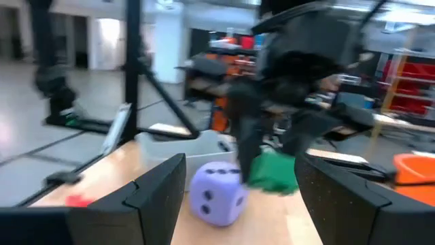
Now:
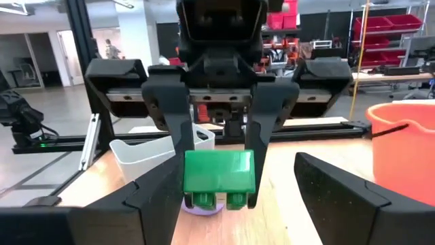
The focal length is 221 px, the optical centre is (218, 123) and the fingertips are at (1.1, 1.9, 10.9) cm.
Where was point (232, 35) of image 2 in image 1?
[307, 72]
